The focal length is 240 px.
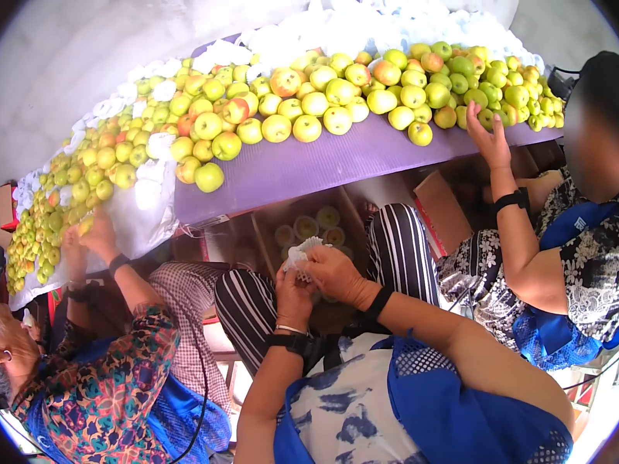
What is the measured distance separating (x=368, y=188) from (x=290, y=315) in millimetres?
671

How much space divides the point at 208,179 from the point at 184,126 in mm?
214

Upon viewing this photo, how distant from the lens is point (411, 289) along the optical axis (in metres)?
0.400

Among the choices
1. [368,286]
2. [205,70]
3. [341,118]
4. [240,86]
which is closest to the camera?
[368,286]

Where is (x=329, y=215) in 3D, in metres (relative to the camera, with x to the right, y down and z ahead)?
(0.073, -0.058, 0.854)

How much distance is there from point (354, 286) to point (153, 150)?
0.590m

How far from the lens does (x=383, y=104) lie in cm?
46.6

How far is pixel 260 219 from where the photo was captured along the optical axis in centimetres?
71.1

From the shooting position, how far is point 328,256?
40.6 cm

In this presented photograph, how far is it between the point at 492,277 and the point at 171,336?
61.6 cm

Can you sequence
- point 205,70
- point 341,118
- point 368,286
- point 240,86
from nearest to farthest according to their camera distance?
point 368,286 < point 341,118 < point 240,86 < point 205,70

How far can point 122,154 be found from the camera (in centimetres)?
52.3

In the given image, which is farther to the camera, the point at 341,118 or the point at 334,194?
the point at 334,194

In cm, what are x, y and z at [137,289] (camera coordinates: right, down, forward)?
(-32.6, 11.0, 35.2)

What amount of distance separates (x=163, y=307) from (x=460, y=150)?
2.477ft

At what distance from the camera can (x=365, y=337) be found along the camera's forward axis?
15.65 inches

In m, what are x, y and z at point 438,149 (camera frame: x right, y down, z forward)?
(0.308, -0.195, 0.483)

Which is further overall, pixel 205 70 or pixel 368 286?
pixel 205 70

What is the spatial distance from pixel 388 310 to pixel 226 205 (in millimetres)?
377

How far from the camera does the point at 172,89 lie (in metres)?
0.566

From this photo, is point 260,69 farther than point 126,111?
No

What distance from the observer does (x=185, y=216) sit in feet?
1.571

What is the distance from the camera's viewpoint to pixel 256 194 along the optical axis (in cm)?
49.0
